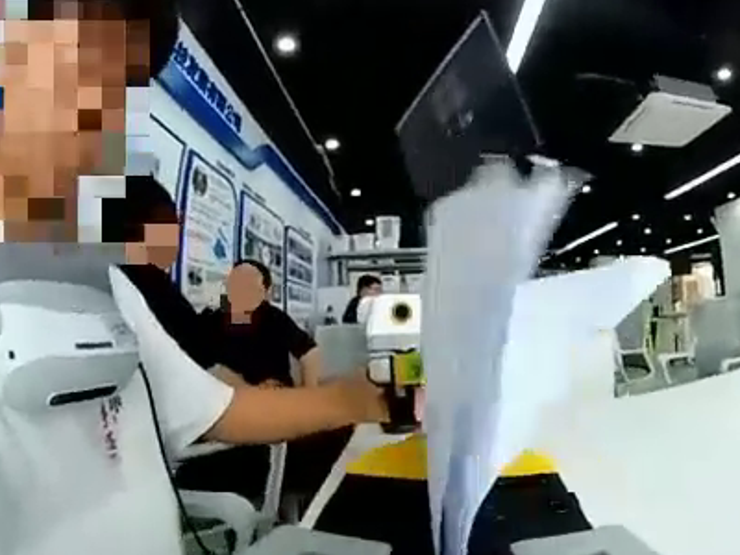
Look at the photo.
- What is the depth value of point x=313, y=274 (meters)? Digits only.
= 4.82
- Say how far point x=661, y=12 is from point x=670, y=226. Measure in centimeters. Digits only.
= 394
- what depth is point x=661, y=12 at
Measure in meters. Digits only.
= 1.66
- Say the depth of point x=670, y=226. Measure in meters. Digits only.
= 4.49
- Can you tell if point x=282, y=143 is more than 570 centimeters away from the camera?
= No
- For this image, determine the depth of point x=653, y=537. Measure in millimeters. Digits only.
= 179
